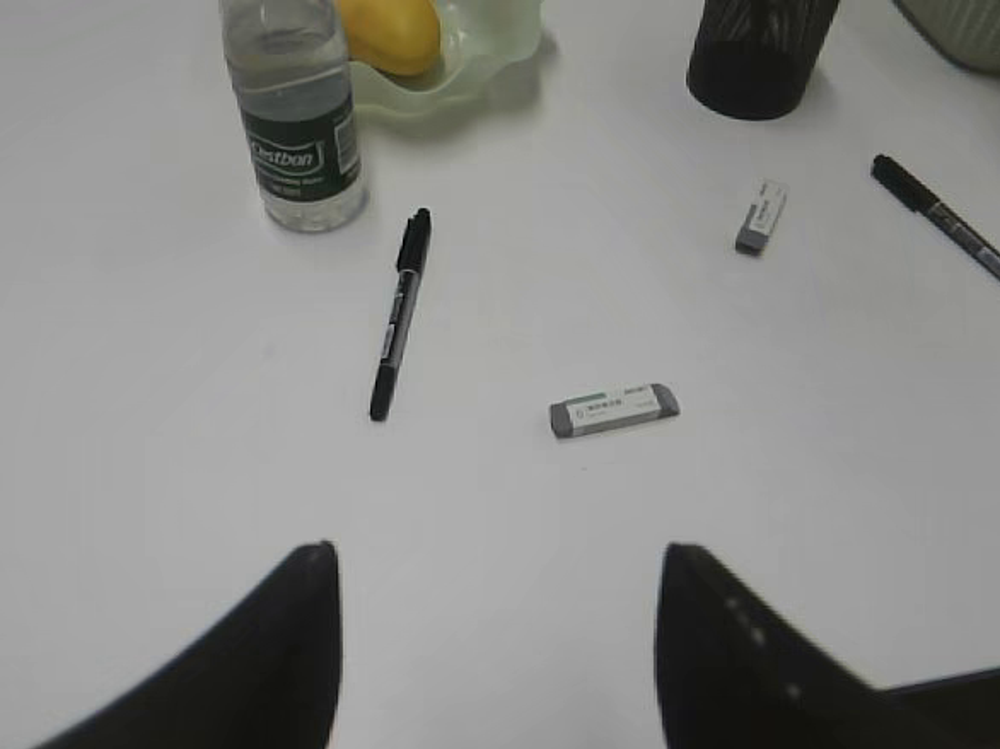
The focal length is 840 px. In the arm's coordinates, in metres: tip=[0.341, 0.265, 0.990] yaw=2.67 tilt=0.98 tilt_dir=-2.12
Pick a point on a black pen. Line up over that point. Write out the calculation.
Black pen: pixel (418, 229)
Where the gripper would land: below the image
Error right in the image ≈ -0.017 m
Error up in the image ≈ 0.298 m
Image right, in the arm's axes = (cos(yaw), sin(yaw)) = (cos(2.67), sin(2.67)) = (-0.891, 0.454)
Image up, in the arm's axes = (-sin(yaw), cos(yaw)) = (-0.454, -0.891)
Move = error right × image right + error up × image up = -0.017 × (-0.891, 0.454) + 0.298 × (-0.454, -0.891) = (-0.120, -0.273) m
Goal = tip + move = (0.341, 0.265) + (-0.120, -0.273) = (0.221, -0.008) m
Distance to move = √((-0.120)² + (-0.273)²) = 0.298 m
Lined up before moving (within 0.02 m)? 0.298 ≥ 0.02, so no
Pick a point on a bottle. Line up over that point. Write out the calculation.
Bottle: pixel (285, 50)
Where the gripper would land: below the image
Error right in the image ≈ -0.084 m
Error up in the image ≈ 0.305 m
Image right, in the arm's axes = (cos(yaw), sin(yaw)) = (cos(2.67), sin(2.67)) = (-0.891, 0.454)
Image up, in the arm's axes = (-sin(yaw), cos(yaw)) = (-0.454, -0.891)
Move = error right × image right + error up × image up = -0.084 × (-0.891, 0.454) + 0.305 × (-0.454, -0.891) = (-0.064, -0.310) m
Goal = tip + move = (0.341, 0.265) + (-0.064, -0.310) = (0.277, -0.045) m
Distance to move = √((-0.064)² + (-0.310)²) = 0.317 m
Lined up before moving (within 0.02 m)? 0.317 ≥ 0.02, so no
